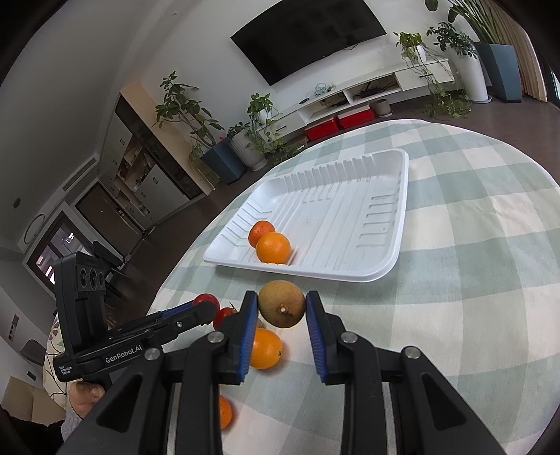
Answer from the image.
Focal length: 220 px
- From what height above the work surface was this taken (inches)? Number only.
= 6.0
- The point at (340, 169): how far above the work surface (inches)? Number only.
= 0.6
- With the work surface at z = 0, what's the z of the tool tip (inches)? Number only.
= 2.3
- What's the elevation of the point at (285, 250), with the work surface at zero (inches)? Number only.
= 0.8
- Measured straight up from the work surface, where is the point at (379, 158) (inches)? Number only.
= 0.8
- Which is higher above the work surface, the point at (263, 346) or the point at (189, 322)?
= point at (189, 322)
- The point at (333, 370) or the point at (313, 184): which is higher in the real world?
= point at (333, 370)
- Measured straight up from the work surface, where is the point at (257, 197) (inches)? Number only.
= 0.8
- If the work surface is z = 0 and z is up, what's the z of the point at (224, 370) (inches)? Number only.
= 3.9
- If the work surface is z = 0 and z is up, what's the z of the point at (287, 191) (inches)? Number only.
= 0.0
